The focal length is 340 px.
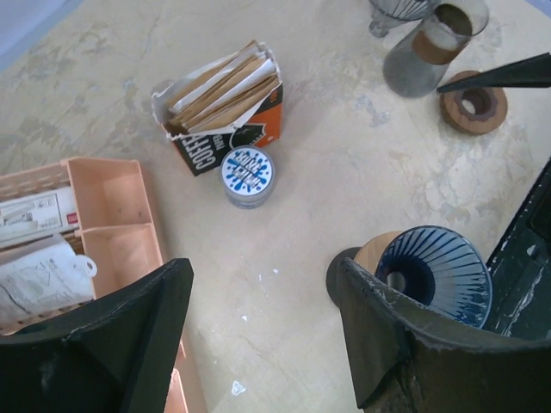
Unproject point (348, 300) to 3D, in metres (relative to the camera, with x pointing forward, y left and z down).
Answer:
(0.124, -0.025, 0.034)

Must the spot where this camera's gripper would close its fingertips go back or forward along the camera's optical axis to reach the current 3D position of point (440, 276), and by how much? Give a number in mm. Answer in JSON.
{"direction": "forward", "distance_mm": 158}

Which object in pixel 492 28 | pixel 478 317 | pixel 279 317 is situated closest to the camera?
pixel 478 317

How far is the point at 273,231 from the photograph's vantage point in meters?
0.46

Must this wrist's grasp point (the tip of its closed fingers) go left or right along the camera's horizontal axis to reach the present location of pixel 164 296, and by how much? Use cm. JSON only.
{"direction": "left", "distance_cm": 3.0}

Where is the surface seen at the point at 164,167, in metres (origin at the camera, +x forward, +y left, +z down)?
(0.459, 0.158, -0.058)

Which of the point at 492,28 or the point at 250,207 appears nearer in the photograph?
the point at 250,207

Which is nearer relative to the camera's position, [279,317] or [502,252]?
[279,317]

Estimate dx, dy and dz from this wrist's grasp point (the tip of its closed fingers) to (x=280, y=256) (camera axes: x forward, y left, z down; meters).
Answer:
(0.302, -0.009, 0.039)

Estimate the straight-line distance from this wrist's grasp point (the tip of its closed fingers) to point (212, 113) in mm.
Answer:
255

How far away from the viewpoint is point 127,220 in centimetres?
43.9

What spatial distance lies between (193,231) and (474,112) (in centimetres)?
46.2

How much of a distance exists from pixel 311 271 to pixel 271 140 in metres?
0.19

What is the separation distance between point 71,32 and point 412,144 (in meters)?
0.53

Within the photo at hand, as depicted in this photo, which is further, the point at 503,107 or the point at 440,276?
the point at 503,107

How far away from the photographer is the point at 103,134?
0.46 m

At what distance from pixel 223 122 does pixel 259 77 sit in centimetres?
6.1

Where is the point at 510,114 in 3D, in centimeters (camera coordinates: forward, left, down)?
(52.3, -36.5, -14.9)

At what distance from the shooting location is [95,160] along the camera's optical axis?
381 millimetres

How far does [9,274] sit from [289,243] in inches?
12.52

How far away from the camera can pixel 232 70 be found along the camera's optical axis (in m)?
0.35

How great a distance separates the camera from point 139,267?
406 mm

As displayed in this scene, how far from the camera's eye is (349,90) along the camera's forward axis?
1.659 ft

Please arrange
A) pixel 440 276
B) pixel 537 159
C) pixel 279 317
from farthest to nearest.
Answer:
pixel 537 159
pixel 279 317
pixel 440 276

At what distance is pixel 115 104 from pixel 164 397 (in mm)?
458

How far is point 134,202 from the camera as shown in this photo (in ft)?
1.46

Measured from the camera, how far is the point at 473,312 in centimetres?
26.7
